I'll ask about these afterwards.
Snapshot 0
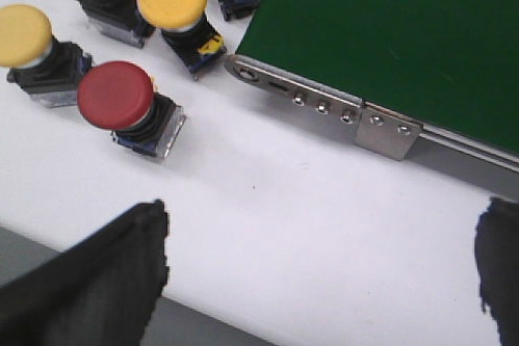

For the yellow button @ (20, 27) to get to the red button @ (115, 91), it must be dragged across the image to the right.
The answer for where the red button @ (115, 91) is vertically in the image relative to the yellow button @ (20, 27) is down.
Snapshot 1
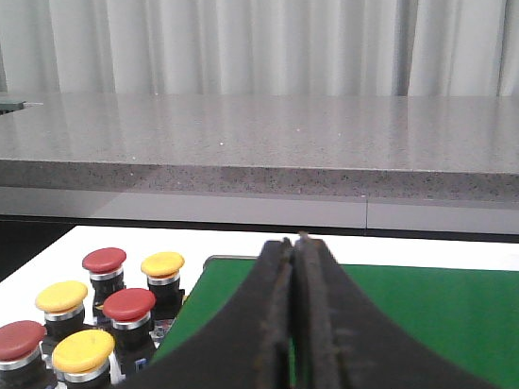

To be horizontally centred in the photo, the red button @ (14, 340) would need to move right.
